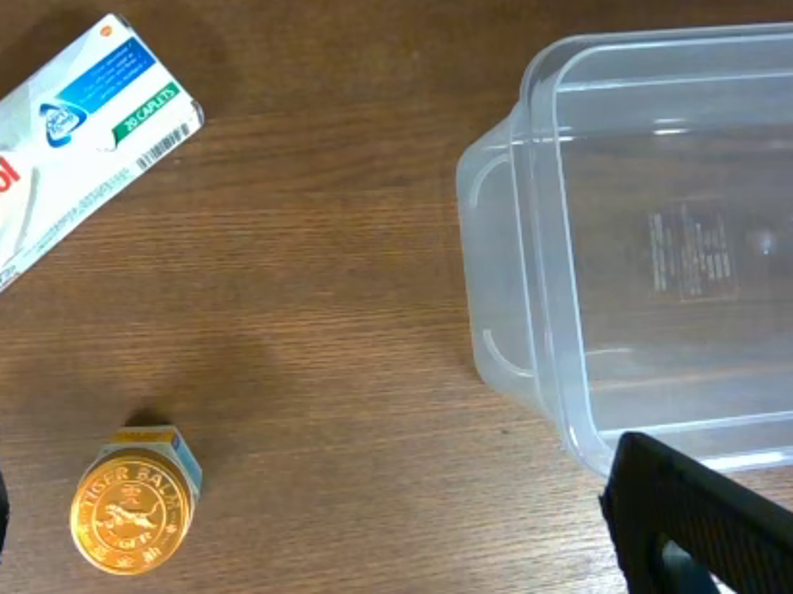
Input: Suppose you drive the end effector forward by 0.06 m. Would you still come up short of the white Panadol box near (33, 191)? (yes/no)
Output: yes
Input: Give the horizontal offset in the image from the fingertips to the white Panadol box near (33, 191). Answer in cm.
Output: left by 10.2 cm
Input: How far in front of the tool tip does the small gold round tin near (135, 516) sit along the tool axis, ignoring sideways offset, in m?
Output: 0.073 m
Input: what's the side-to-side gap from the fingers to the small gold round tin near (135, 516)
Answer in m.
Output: left by 0.057 m
